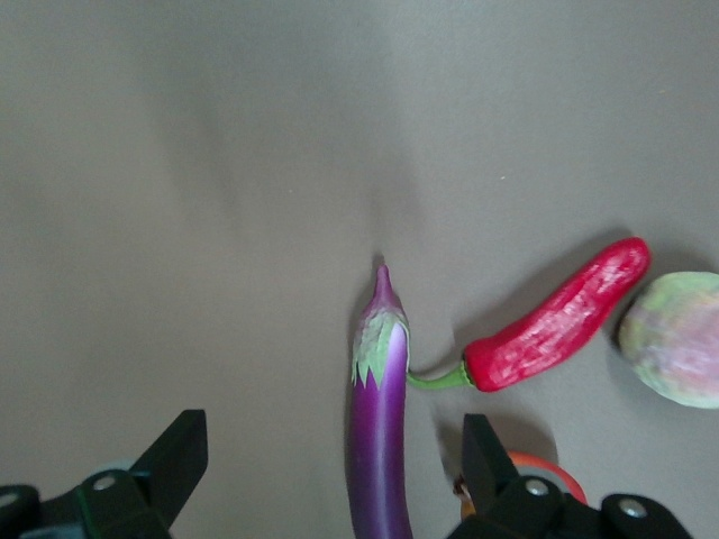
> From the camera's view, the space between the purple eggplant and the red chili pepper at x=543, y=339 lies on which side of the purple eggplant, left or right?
right
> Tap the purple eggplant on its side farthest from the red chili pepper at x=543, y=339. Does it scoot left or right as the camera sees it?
right
